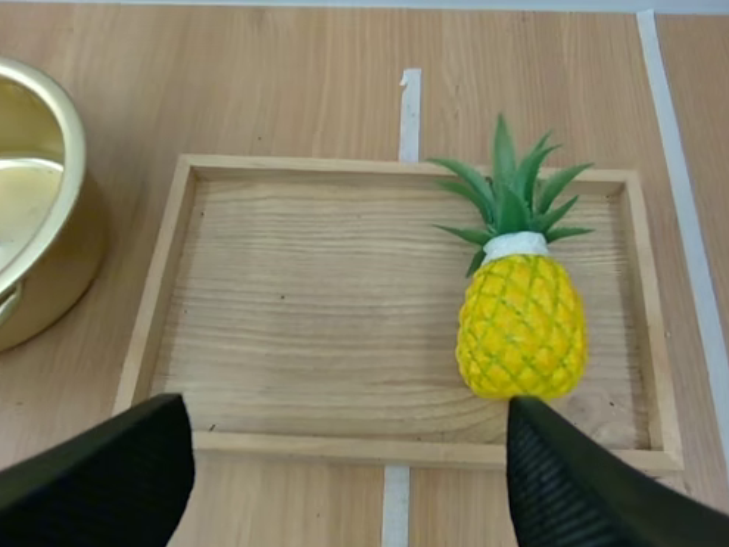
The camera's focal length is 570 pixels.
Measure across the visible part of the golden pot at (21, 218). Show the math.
Physical size ≈ 13.9 cm
Edges: (22, 64), (22, 341)
Size in pixels = 341 − 64 = 277 px
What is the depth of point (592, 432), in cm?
27.2
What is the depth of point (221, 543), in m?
0.259
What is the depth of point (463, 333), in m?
0.252
